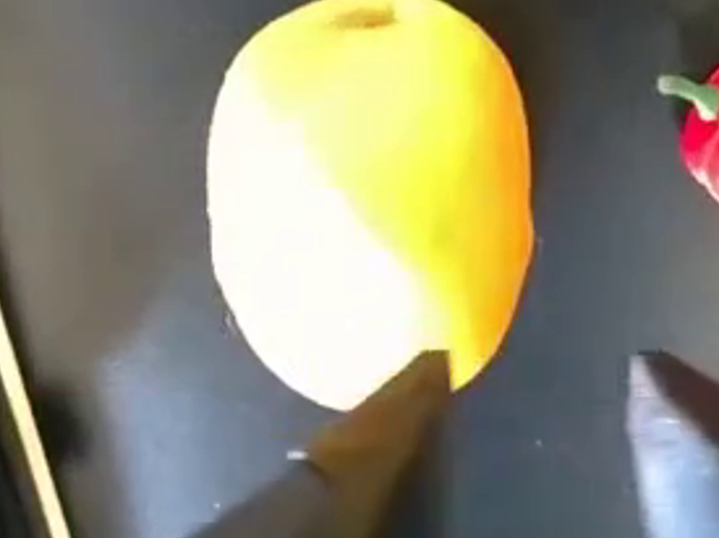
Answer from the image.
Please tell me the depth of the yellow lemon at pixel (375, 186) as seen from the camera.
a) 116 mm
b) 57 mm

a)

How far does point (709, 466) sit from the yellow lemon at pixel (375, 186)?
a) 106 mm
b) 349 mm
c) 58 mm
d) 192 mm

c)

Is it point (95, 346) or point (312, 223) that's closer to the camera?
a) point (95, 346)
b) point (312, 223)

b)

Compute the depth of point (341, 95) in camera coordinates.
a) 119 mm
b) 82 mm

a)

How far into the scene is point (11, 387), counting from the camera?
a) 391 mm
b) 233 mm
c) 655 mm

b)

